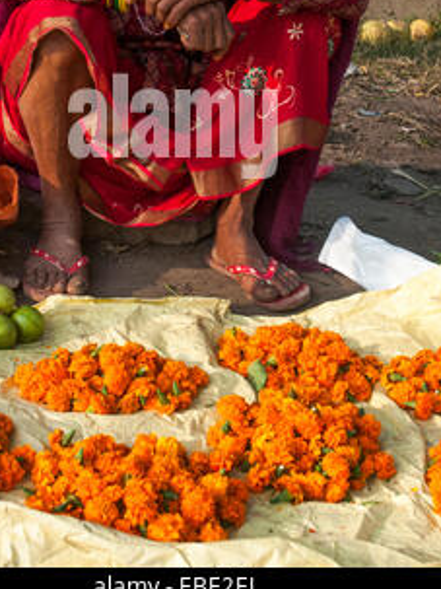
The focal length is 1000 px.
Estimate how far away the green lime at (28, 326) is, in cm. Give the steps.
Edge pixels: (28, 305), (28, 343)
Real size ~ 10.2 cm
Apparent size = 343 - 305 = 38 px
Distance from the camera = focal length * real size / apparent size = 1000 * 10.2 / 38 = 268.4 cm
